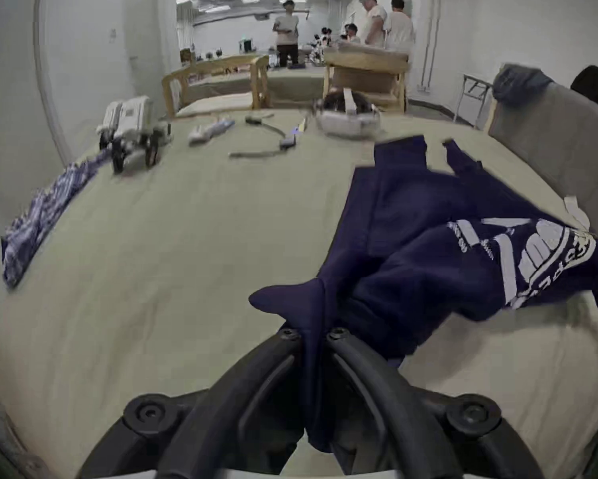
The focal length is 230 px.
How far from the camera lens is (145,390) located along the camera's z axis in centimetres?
16.8

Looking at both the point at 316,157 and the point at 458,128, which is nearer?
the point at 316,157

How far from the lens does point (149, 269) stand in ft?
0.905

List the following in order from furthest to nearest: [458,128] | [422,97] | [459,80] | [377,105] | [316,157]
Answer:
[422,97] > [459,80] > [377,105] > [458,128] > [316,157]

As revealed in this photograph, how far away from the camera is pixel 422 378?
0.179m

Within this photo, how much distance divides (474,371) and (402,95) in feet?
5.277

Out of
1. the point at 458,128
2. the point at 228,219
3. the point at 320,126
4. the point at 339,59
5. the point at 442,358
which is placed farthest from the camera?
the point at 339,59

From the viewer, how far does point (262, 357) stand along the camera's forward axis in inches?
3.16

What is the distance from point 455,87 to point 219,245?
4.055 m

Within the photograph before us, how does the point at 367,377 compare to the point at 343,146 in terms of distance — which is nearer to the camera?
the point at 367,377

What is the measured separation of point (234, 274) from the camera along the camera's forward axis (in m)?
0.272

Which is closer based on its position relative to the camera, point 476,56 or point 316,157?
point 316,157

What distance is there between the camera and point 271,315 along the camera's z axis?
23.5 centimetres

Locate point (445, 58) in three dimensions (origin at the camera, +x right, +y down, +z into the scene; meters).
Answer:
(2.186, -2.730, 2.188)

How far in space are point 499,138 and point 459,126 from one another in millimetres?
212

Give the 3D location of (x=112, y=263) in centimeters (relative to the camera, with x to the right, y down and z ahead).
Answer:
(-29.5, 4.2, 28.2)

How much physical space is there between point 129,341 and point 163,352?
0.053 meters

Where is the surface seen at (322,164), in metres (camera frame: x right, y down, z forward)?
(0.049, -0.157, 0.457)

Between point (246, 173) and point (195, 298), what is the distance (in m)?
0.278

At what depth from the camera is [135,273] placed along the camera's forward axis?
272 mm

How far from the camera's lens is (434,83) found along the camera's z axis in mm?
2542

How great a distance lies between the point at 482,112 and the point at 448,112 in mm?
855

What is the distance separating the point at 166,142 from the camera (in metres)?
0.619
